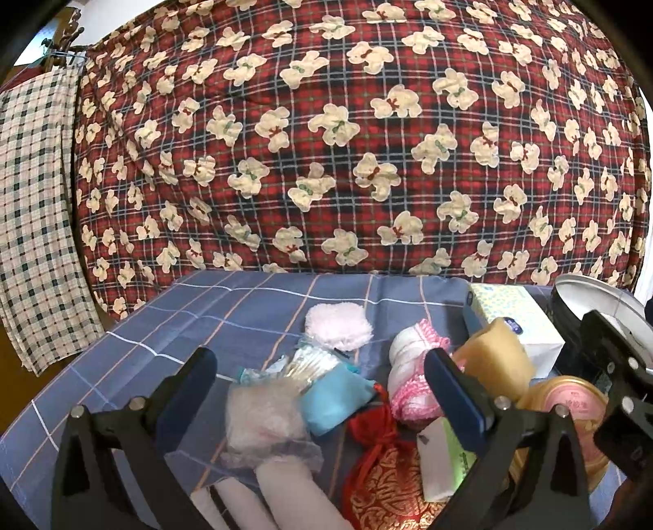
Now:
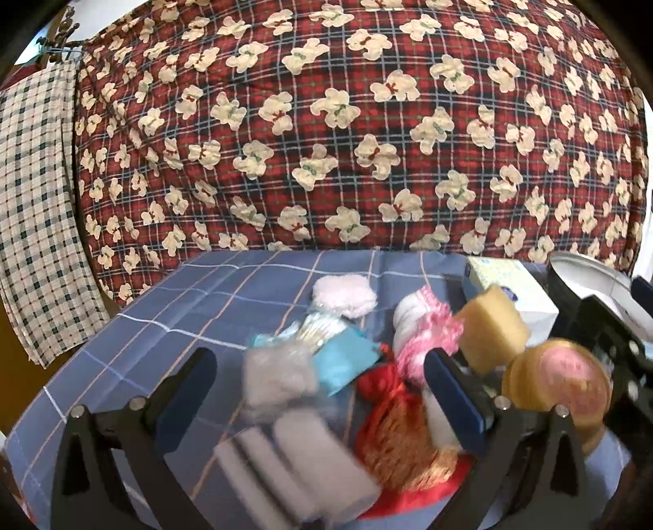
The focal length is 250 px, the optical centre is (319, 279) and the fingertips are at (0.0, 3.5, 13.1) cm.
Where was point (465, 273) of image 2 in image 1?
[467, 300]
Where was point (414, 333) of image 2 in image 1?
[410, 375]
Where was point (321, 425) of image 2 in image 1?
[306, 474]
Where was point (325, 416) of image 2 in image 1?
[309, 467]
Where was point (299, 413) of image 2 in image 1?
[283, 460]
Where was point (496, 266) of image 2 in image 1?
[500, 293]
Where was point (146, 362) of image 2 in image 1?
[132, 387]
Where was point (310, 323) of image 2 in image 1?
[299, 359]
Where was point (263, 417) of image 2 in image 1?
[245, 462]
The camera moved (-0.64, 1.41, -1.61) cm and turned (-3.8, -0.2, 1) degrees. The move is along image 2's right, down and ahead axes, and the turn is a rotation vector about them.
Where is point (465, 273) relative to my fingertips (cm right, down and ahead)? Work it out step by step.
Same point in image 1: (467, 300)
Lens distortion: too large to triangulate
Estimated depth ≈ 29.7 cm
Right of the camera ≈ 19.9 cm
Down from the camera ≈ -0.8 cm
From the fingertips = (right, down, depth) − fingertips = (19.9, -0.8, 29.7) − (0.0, 3.5, 13.1) = (19.9, -4.3, 16.6) cm
Between the fingers? no
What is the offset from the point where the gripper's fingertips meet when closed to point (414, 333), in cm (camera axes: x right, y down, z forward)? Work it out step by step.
Same point in image 1: (410, 375)
Lens distortion: too large to triangulate
Estimated depth ≈ 17.8 cm
Right of the camera ≈ 7.2 cm
Down from the camera ≈ 4.2 cm
From the fingertips = (right, down, depth) − fingertips = (7.2, 4.2, 17.8) − (0.0, 3.5, 13.1) = (7.2, 0.7, 4.7) cm
Between the fingers? no
